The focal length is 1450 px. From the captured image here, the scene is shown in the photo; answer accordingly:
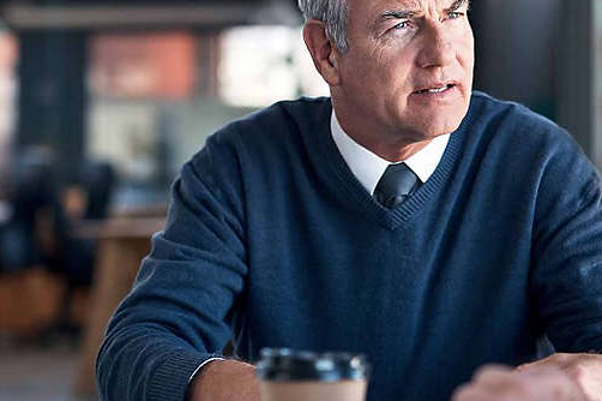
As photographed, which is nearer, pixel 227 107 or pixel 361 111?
pixel 361 111

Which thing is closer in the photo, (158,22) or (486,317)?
(486,317)

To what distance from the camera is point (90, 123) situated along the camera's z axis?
14122 millimetres

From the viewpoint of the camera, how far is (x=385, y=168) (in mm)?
2039

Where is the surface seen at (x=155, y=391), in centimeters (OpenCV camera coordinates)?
(-16, 21, 160)

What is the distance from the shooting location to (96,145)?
14.2 m

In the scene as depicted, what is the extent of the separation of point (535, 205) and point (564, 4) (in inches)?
48.7

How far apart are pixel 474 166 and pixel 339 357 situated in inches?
38.6

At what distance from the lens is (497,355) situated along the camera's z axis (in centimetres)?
196

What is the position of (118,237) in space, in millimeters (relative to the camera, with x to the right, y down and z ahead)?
(-921, 185, 7389)

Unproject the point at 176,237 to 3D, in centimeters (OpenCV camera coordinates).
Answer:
(-16, 5, 194)

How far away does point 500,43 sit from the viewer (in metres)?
6.15

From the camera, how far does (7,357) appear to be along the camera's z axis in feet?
29.8

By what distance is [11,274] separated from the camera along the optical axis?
1003cm

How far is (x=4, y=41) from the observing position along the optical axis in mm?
14223

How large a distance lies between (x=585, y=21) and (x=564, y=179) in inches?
46.8

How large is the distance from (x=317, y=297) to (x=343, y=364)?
908mm

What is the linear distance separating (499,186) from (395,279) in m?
0.20

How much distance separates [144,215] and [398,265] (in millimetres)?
7768

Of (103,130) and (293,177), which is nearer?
(293,177)

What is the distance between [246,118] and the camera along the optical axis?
2129 millimetres
